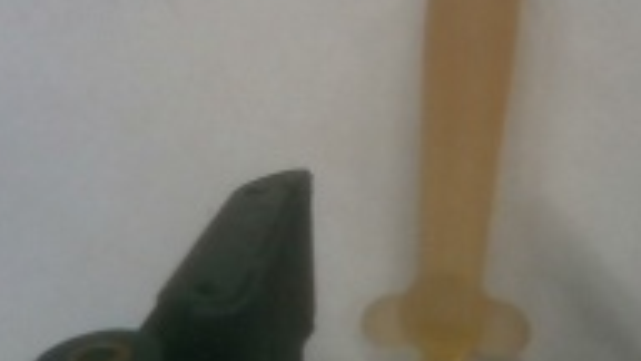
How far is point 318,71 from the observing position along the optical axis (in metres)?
0.151

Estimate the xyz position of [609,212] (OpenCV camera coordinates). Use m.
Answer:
(0.053, 0.006, 0.128)

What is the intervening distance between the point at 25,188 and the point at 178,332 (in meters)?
0.103

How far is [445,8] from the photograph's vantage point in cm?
13.6

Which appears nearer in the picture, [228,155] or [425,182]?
[425,182]

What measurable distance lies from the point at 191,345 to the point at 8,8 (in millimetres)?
133

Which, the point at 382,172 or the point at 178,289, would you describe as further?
the point at 382,172

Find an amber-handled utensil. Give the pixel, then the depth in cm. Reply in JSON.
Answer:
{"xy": [472, 108], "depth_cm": 12.7}

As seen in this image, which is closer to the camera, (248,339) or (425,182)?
(248,339)

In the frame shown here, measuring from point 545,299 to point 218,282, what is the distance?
0.074 metres

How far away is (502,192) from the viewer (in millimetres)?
134

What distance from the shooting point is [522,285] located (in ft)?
0.420

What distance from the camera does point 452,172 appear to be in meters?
0.125

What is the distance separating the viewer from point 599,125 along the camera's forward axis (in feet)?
0.436

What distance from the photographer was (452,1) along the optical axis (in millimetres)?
135

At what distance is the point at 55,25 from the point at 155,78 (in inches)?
1.15

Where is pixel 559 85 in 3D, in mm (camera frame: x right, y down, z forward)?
(47, -19, 137)

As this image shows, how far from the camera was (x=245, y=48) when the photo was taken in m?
0.157
